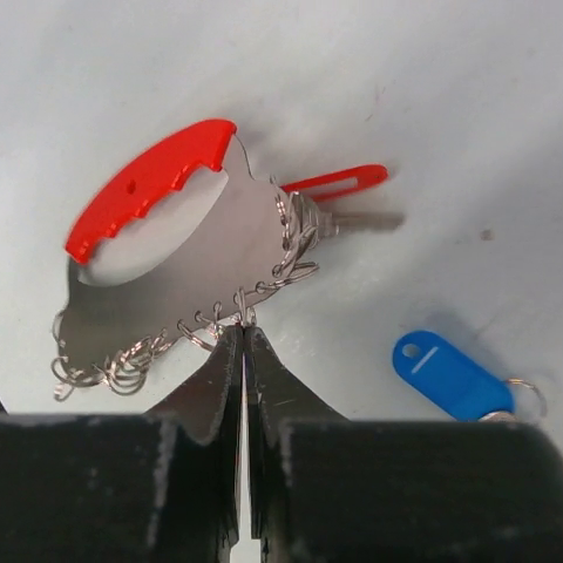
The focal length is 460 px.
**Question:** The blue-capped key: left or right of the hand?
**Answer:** right

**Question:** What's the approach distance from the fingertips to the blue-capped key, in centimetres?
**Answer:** 0.5 centimetres

